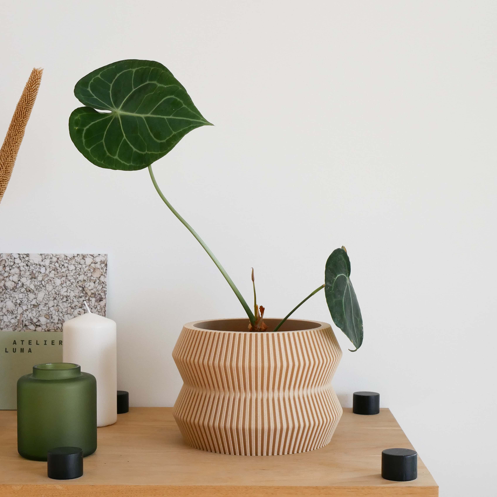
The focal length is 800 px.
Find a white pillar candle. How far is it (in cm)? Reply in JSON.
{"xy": [95, 358], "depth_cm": 104.5}
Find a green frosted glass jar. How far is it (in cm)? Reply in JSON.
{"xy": [56, 410], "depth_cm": 90.4}
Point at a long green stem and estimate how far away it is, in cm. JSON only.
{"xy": [205, 249], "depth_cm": 95.3}
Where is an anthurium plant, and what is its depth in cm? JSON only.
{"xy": [150, 133], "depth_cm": 90.8}
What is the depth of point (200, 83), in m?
1.16
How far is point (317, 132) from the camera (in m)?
1.17
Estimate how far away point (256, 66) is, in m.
1.16
